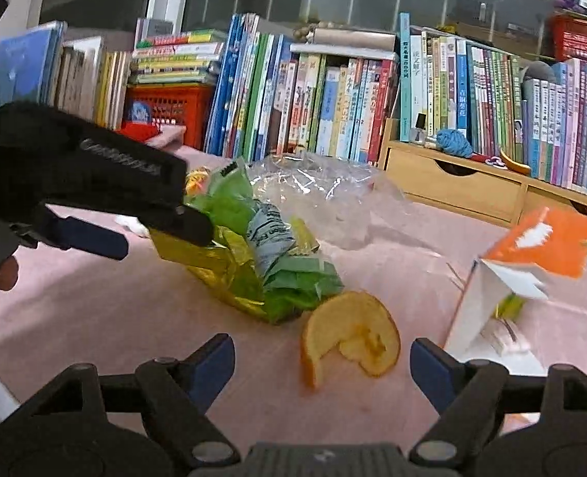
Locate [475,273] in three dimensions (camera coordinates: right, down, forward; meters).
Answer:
(0.083, 0.016, 0.162)

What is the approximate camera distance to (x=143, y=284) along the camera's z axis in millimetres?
265

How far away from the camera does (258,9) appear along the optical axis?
95.2cm

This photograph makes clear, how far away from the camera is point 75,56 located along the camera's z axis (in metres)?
0.597

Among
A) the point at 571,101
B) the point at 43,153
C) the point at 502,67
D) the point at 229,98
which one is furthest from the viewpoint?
the point at 229,98

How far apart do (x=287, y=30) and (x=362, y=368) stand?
2.312ft

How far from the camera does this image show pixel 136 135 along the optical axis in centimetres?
70.4

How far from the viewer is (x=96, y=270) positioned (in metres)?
0.273

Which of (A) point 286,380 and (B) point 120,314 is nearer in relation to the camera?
(A) point 286,380

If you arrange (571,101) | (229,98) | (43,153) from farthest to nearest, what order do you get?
(229,98), (571,101), (43,153)

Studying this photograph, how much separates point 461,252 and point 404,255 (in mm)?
80

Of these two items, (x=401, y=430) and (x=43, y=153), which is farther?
(x=401, y=430)

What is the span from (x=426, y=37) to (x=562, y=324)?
547mm

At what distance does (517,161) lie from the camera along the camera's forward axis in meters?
0.583

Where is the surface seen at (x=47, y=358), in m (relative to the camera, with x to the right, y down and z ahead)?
(-0.142, 0.066, 0.179)

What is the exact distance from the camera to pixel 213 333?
226 millimetres

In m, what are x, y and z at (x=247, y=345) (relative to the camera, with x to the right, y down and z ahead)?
(-0.028, 0.063, 0.220)

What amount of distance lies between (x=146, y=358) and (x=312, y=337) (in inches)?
3.68

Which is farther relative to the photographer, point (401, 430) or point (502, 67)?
point (502, 67)

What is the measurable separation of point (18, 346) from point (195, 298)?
0.418ft

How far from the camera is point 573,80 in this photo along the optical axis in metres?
0.469

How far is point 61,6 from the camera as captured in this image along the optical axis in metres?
0.680

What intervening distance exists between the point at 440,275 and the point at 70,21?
0.990 metres
